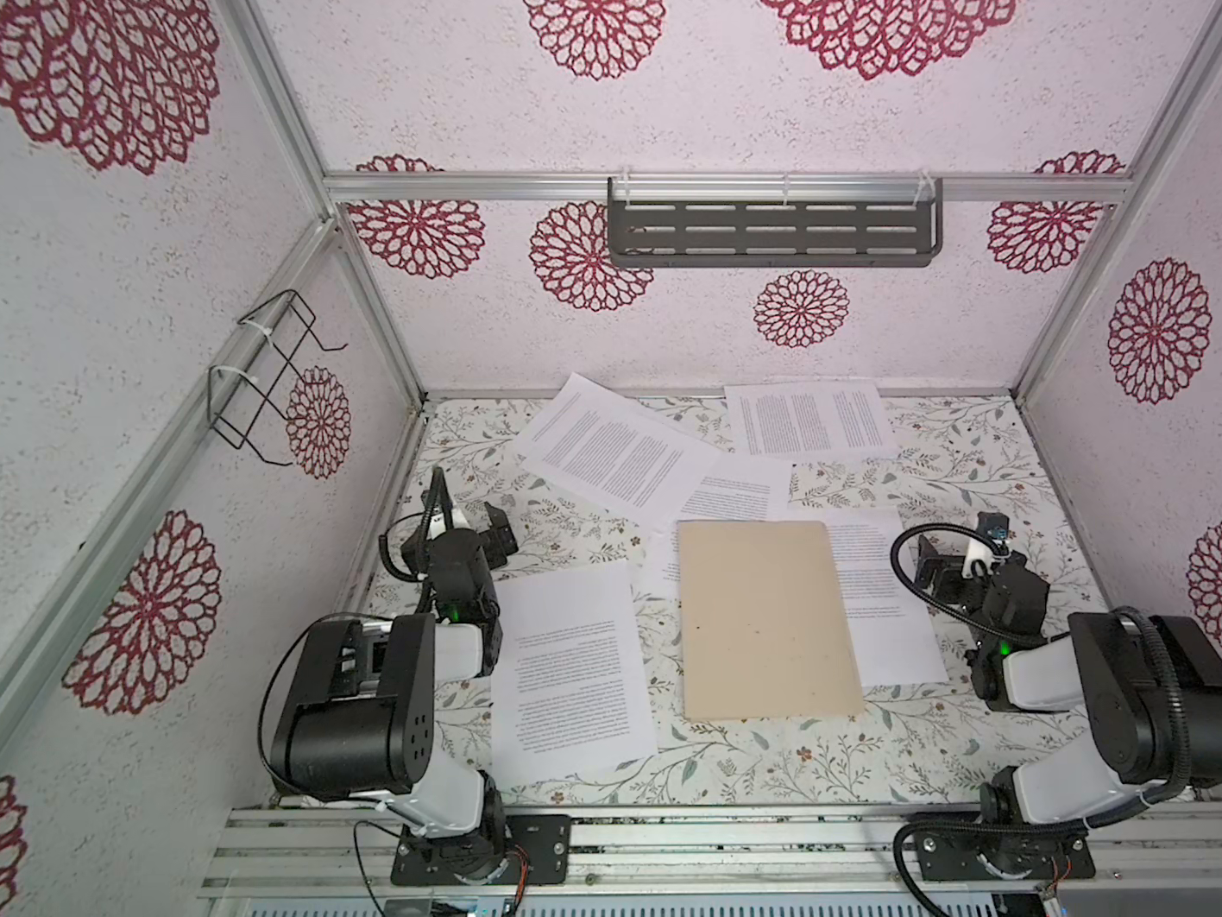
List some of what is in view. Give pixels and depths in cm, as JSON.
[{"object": "white printed sheet", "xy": [832, 422], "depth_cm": 119.4}]
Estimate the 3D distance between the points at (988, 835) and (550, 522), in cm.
72.6
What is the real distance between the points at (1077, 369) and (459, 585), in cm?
107.8
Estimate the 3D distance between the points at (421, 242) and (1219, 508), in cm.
120.6
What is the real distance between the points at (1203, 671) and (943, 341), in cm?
81.0
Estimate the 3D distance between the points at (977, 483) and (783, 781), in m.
0.609
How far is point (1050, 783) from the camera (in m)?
0.607
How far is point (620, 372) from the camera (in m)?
1.250
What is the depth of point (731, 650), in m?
0.895
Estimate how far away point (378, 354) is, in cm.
116.0
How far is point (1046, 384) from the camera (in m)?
1.228
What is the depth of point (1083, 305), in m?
1.093
